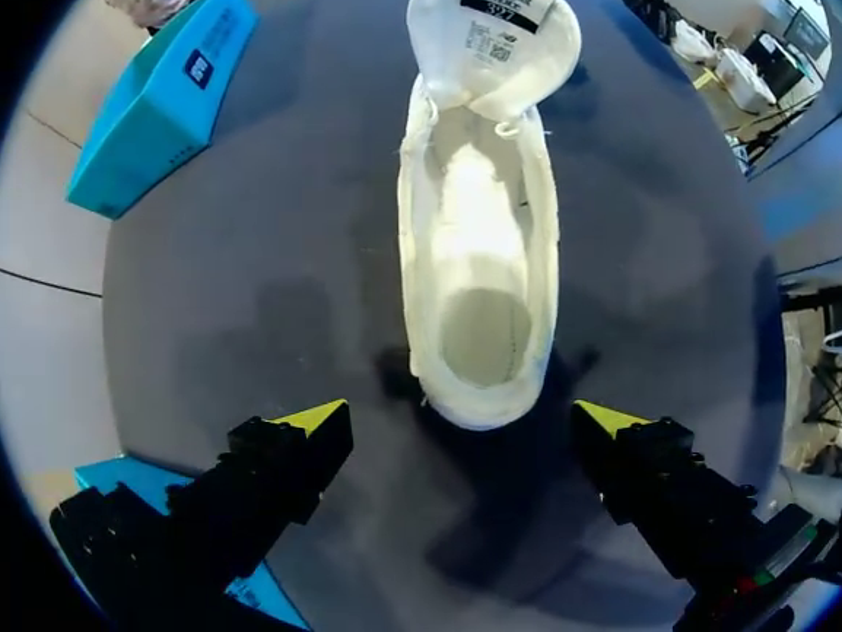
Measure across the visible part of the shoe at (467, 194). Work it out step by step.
True size ≈ 7.6 cm
Edges: (396, 191), (557, 199)
Size in pixels = sqrt((557 - 396)^2 + (199 - 191)^2) = 161 px
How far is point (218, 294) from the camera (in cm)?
23.4
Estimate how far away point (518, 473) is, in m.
0.205
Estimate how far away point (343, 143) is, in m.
0.251
